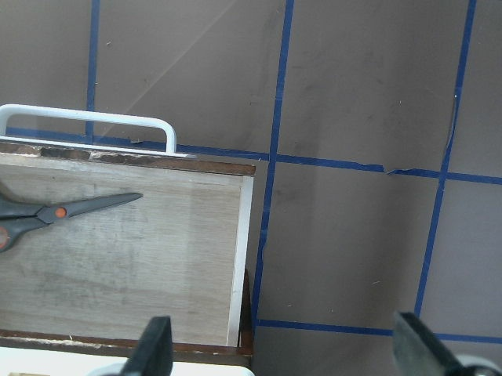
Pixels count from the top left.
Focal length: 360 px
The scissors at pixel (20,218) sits 0.351 m from the camera.
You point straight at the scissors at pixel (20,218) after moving 0.239 m left and 0.011 m up.
